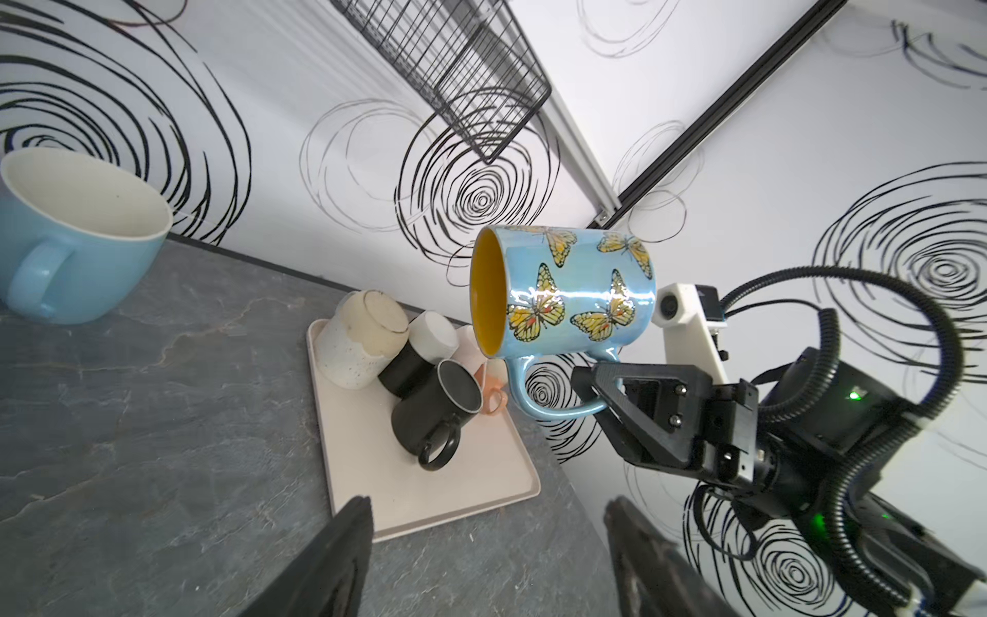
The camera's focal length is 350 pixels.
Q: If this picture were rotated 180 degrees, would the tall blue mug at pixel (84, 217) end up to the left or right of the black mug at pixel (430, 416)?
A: right
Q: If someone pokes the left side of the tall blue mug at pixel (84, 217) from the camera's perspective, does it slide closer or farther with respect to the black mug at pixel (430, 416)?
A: closer
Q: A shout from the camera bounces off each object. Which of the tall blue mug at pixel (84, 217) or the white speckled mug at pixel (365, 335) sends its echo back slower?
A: the white speckled mug
